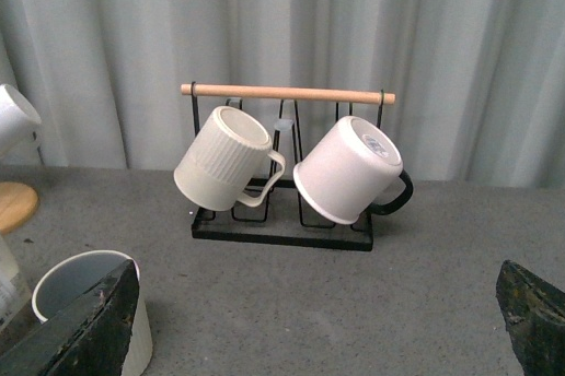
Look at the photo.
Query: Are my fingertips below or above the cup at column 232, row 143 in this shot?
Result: below
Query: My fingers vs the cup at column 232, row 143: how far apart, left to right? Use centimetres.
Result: left: 5.2
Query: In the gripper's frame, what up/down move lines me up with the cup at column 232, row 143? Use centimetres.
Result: down: 13.2
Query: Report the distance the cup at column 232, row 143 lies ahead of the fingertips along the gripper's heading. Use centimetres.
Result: 33.5
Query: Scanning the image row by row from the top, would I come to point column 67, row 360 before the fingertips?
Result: no
